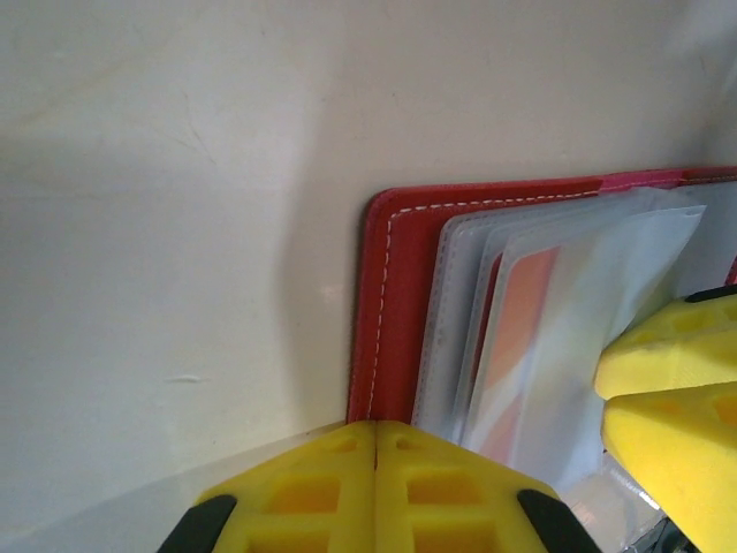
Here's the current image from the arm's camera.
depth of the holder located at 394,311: 8.1 centimetres
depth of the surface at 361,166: 6.9 centimetres
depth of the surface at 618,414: 11.2 centimetres
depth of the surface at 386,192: 7.3 centimetres
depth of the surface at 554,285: 10.2 centimetres
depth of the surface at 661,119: 11.0 centimetres
